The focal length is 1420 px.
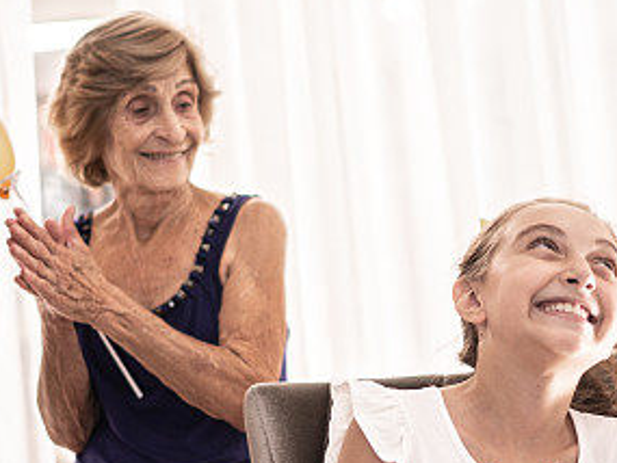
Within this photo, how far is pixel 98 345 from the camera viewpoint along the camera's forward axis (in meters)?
2.18

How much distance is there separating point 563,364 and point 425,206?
177cm

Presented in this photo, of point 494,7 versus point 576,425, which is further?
point 494,7

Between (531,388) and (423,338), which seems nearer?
(531,388)

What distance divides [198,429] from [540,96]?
5.60 feet

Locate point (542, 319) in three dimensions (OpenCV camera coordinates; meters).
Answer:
(0.28, 0.10, 1.71)

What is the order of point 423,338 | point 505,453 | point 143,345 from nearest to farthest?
point 505,453 → point 143,345 → point 423,338

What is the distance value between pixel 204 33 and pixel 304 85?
0.90ft

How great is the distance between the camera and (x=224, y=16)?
3.46 meters

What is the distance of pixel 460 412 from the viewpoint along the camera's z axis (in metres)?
1.73

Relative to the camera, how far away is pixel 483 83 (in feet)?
11.5

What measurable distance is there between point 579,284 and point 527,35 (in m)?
1.88

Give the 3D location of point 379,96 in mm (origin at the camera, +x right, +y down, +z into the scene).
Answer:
(175, -332, 3472)

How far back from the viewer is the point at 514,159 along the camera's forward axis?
3.50m

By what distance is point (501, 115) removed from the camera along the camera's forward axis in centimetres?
351

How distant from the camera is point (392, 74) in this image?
137 inches

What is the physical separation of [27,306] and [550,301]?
1.95m

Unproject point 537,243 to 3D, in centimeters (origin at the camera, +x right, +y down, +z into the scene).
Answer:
(29, 1, 180)

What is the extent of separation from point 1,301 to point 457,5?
133cm

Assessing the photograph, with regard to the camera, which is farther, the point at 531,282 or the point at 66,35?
the point at 66,35

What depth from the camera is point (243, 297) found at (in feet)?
7.06

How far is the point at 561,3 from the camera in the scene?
3.51 m

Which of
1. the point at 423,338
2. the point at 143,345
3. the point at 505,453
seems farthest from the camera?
the point at 423,338
